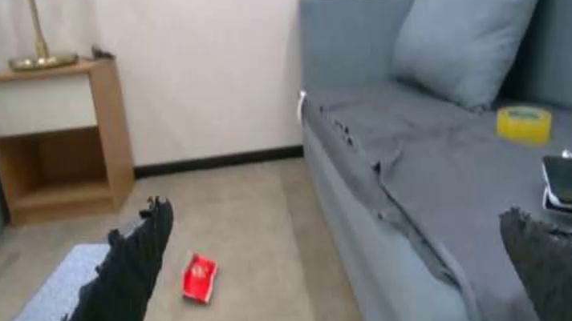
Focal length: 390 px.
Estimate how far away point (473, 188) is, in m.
0.71
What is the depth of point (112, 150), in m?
1.58
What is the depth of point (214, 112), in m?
1.85
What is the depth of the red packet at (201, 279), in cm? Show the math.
Actual span ~ 8.9 cm
Opposite edges: (183, 275), (214, 282)
Span in pixels = sqrt((214 - 183)**2 + (282 - 275)**2) = 32 px
Distance from the camera = focal length * actual span / span in pixels = 390 * 8.9 / 32 = 108.5 cm
